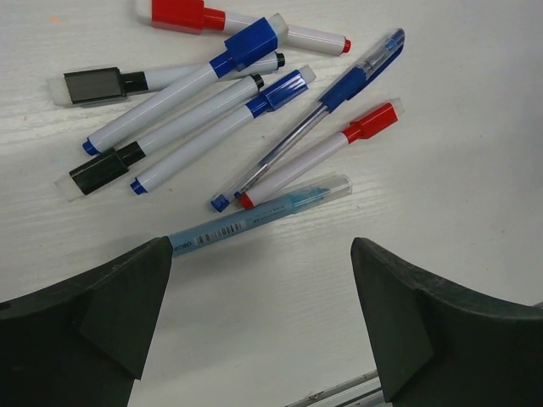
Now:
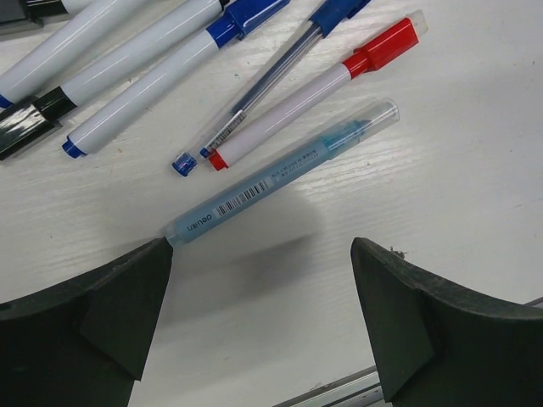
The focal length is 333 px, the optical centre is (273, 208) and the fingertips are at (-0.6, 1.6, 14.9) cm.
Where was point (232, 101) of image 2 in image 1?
[259, 155]
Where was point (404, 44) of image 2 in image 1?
[387, 121]
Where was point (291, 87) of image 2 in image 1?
[303, 147]
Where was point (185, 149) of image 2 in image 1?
[221, 191]
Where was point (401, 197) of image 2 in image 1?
[383, 233]
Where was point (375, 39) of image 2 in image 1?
[366, 116]
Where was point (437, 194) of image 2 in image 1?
[410, 233]
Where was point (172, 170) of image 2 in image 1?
[210, 206]
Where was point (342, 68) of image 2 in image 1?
[342, 136]
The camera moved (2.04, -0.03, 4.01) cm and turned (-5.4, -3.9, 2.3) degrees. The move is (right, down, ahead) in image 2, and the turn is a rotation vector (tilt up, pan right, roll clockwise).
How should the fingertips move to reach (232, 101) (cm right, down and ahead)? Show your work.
Match in image 1: (259, 155)
Lens distortion: small
With the camera's turn undone = (259, 155) rotated by (5.4, 3.9, -2.3) degrees = (279, 122)
Parallax in x = 279 - 232 = 47 px
Pixels from centre = 279 - 273 = 6 px
Depth = (focal length * move right - pixels from centre * move ahead) / parallax = (333 * 2.04 - 6 * 4.01) / 47 = (679.32 - 24.06) / 47 = 655.26 / 47 = 13.9 cm
Right of the camera = (x - centre x) * depth / focal length = (232 - 273) * 13.9 / 333 = -1.7 cm
Down from the camera = (y - centre y) * depth / focal length = (101 - 208) * 13.9 / 333 = -4.5 cm
Offset = (right, down, depth) - fingertips = (-1.7, -4.5, 13.9) - (-0.6, 1.6, 14.9) = (-1.1, -6.1, -1.0) cm
Would the fingertips close on that exact spot? no
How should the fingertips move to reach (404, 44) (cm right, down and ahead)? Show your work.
Match in image 1: (387, 121)
Lens distortion: small
With the camera's turn undone = (387, 121) rotated by (5.4, 3.9, -2.3) degrees = (413, 78)
Parallax in y = 78 - 44 = 34 px
Pixels from centre = 78 - 208 = -130 px
Depth = (focal length * move down - pixels from centre * move ahead) / parallax = (333 * (-0.03) - (-130) * 4.01) / 34 = (-9.99 - (-521.3)) / 34 = 511.31 / 34 = 15.0 cm
Right of the camera = (x - centre x) * depth / focal length = (404 - 273) * 15.0 / 333 = 5.9 cm
Down from the camera = (y - centre y) * depth / focal length = (44 - 208) * 15.0 / 333 = -7.4 cm
Offset = (right, down, depth) - fingertips = (5.9, -7.4, 15.0) - (-0.6, 1.6, 14.9) = (6.5, -9.0, 0.1) cm
Would the fingertips close on that exact spot? no
